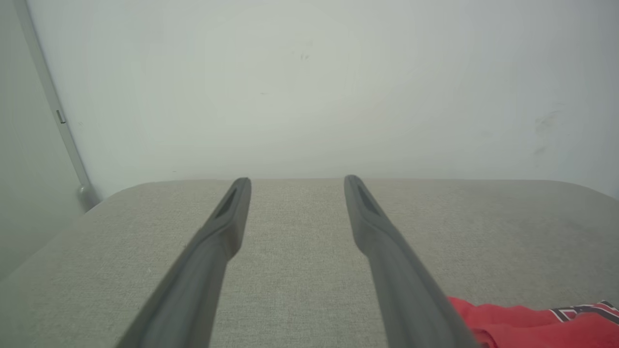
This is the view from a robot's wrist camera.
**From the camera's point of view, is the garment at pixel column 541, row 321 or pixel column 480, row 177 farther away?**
Pixel column 480, row 177 is deeper.

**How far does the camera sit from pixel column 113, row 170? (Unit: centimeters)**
70.0 centimeters or so.

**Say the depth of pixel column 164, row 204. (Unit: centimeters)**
The camera is 40.8 centimeters from pixel column 164, row 204.

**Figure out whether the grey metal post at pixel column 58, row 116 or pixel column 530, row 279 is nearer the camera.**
The closer one is pixel column 530, row 279.

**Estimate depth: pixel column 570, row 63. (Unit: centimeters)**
That's 61.3 centimeters.

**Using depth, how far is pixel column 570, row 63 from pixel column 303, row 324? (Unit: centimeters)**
~93.6 centimeters

